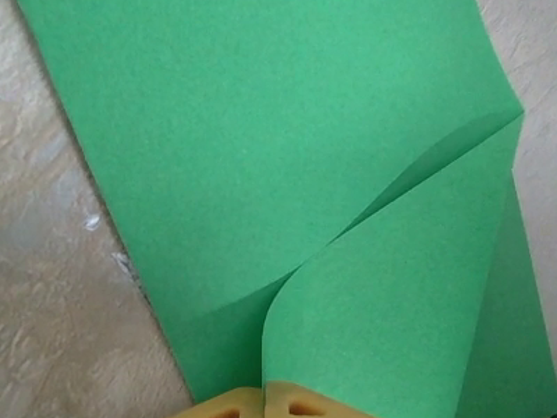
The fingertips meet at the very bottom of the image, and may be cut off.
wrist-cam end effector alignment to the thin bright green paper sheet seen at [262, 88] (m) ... right by 0.00, then up by 0.05
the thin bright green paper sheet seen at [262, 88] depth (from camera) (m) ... 0.10
